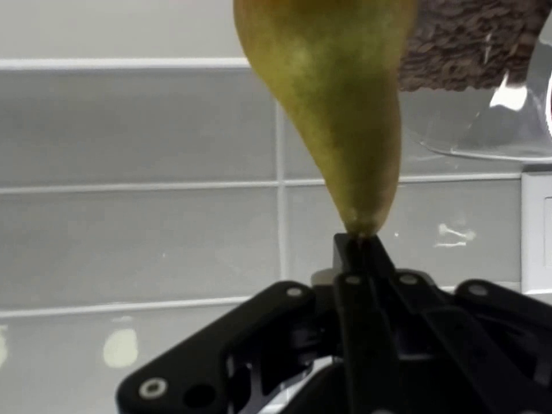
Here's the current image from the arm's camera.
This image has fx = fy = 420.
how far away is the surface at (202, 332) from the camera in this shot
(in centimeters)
10.3 cm
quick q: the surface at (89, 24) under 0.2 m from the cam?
No
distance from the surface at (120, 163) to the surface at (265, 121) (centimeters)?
13.1 cm
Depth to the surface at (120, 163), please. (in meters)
0.366 m
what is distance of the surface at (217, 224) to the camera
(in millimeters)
375 mm
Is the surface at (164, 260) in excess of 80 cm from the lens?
No
